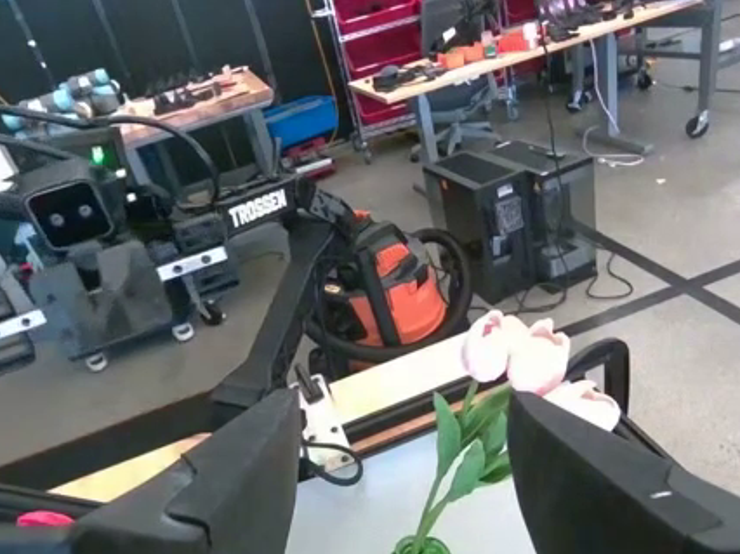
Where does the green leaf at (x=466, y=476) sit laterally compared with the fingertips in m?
0.063 m right
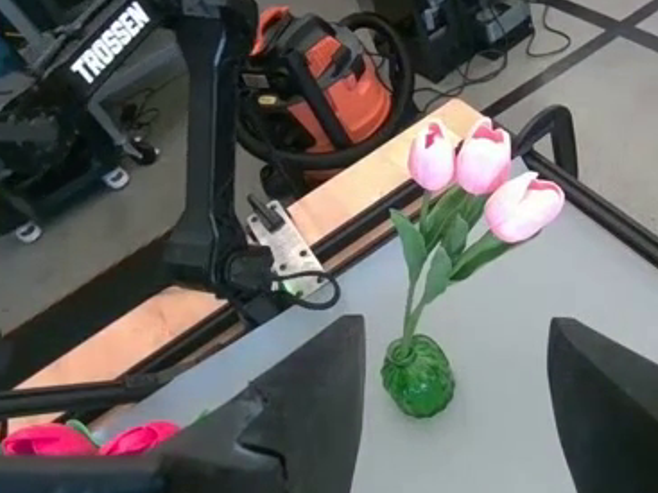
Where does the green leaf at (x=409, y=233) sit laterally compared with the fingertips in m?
0.009 m left
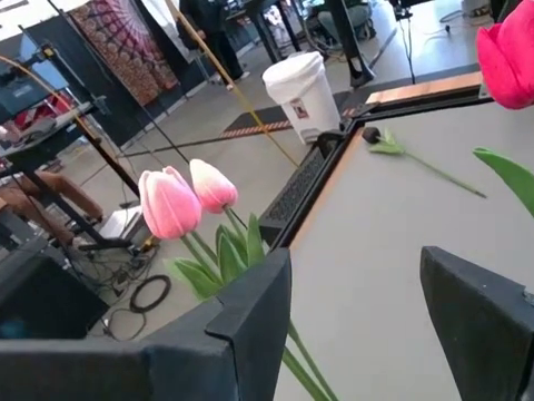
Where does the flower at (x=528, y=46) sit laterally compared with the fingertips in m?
0.081 m right
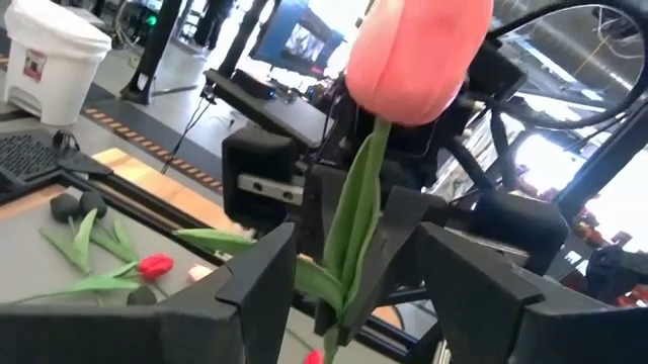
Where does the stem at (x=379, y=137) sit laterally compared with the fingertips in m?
0.011 m right
